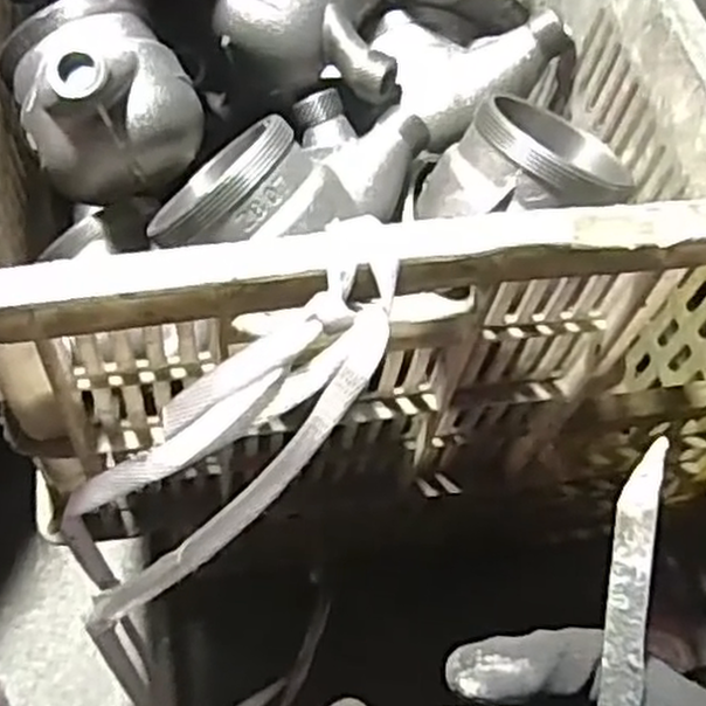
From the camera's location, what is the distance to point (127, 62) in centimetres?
38.0

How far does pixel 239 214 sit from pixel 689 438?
0.48 m

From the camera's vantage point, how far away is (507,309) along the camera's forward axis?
38.1 centimetres

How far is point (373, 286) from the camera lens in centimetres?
30.0

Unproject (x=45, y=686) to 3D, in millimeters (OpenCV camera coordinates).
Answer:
(-264, 282, 760)

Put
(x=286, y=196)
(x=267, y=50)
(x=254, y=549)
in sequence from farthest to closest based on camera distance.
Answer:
1. (x=254, y=549)
2. (x=267, y=50)
3. (x=286, y=196)

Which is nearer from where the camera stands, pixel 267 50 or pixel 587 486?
pixel 267 50

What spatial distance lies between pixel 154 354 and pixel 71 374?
3.4 centimetres

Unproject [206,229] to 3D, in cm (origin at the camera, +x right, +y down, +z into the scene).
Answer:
(-6.1, -5.2, 35.7)

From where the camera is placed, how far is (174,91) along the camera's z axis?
1.314ft

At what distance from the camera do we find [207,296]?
0.31m

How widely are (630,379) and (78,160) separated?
698 millimetres

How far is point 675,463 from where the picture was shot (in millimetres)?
762

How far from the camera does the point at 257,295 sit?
0.31 metres

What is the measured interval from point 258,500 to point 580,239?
0.14m

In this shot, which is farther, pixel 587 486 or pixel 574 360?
pixel 587 486

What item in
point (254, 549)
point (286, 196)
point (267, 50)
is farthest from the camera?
point (254, 549)

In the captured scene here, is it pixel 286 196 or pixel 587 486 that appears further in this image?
pixel 587 486

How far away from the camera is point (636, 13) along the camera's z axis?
15.83 inches

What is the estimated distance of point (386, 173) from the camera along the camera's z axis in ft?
1.32

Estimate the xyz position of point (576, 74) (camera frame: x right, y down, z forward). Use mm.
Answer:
(118, -149, 466)

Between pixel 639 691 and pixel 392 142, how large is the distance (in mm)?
245

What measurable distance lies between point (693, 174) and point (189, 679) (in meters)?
0.62
